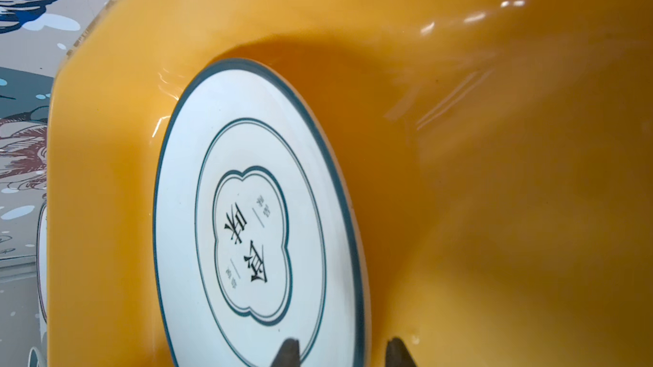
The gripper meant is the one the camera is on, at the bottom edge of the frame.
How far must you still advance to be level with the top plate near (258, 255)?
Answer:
About 59 millimeters.
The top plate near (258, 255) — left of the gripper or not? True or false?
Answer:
True.
